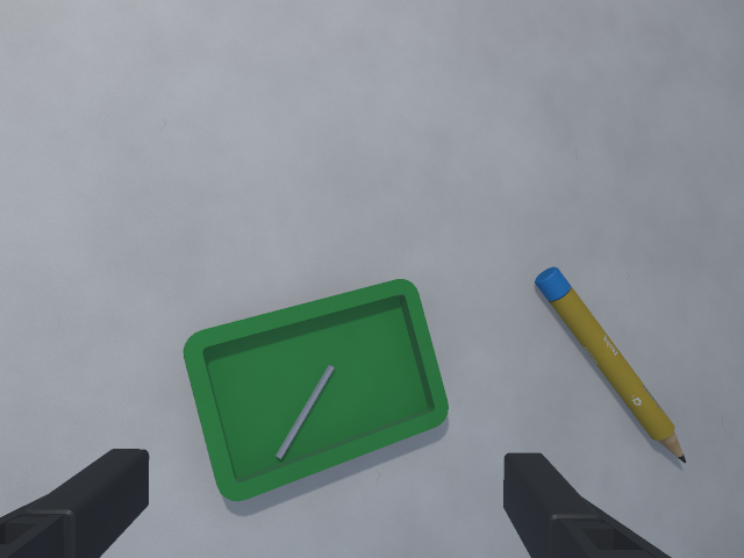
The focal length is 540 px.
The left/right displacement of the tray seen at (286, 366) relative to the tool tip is 26 mm to the left.
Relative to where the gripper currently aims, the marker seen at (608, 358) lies 136 mm to the right and 2 mm up.
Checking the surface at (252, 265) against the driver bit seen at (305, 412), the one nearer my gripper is the driver bit seen at (305, 412).
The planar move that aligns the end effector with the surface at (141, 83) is 89 mm to the left and 130 mm up.
